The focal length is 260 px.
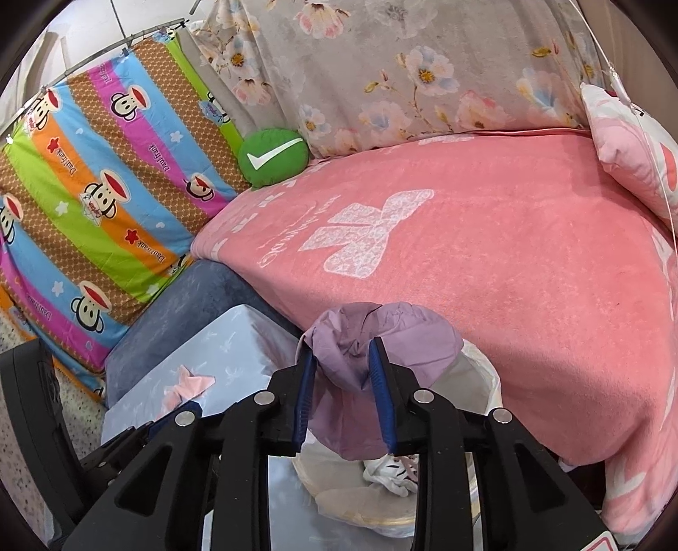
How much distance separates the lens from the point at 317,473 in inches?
9.59

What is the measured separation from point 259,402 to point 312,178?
95.9 centimetres

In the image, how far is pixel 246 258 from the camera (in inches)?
25.98

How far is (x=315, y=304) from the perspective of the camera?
0.482m

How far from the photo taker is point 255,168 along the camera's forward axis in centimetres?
113.7

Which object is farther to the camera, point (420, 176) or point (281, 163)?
point (281, 163)

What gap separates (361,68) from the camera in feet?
2.146

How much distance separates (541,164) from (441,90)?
1.321 feet

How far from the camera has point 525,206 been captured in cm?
34.6

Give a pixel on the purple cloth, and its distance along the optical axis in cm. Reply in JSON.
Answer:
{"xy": [412, 342], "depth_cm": 13.1}

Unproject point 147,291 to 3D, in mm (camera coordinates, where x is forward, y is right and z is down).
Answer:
(930, -853, 30)

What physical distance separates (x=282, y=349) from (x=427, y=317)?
17.55 inches

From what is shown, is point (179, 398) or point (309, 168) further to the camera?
point (309, 168)

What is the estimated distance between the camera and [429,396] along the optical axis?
7.6 centimetres

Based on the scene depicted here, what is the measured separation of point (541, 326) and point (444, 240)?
0.209m

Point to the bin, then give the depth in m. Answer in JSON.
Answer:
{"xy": [479, 382], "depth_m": 0.256}

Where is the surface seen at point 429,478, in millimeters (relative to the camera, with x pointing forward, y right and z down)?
(47, 21, 46)

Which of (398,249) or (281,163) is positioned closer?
(398,249)

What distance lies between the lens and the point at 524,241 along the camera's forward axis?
1.001ft
